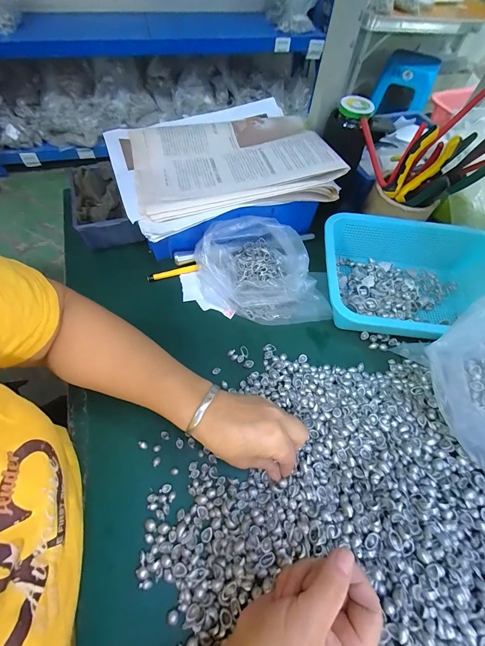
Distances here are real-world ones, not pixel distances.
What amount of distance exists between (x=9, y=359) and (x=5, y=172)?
2.306 meters

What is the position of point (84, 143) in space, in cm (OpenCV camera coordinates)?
(-94.3, -106.8, 169.7)

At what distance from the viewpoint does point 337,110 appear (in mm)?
407

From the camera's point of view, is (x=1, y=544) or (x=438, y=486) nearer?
(x=1, y=544)

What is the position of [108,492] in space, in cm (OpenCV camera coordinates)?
(-14.0, 17.7, 29.7)

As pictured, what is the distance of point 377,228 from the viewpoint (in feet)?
1.417

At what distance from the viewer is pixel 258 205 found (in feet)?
1.271

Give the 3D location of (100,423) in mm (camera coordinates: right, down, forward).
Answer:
(-165, 117, 331)

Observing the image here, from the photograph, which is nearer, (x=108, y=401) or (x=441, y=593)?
(x=441, y=593)

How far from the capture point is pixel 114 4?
1.908 m

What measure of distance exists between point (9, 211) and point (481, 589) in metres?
2.165

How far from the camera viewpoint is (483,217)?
0.430 m

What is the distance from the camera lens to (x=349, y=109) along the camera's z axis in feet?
1.305

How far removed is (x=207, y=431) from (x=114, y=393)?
0.357ft

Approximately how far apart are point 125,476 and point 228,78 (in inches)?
73.46

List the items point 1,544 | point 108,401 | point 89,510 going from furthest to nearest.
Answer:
point 108,401 > point 89,510 > point 1,544

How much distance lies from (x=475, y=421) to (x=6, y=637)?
40.7cm

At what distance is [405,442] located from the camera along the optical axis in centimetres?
31.2

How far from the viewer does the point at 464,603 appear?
24.9 cm

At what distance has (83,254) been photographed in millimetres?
444

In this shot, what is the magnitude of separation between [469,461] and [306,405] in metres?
0.169

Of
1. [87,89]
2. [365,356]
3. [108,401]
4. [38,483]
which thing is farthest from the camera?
[87,89]

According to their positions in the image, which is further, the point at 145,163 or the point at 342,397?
the point at 145,163
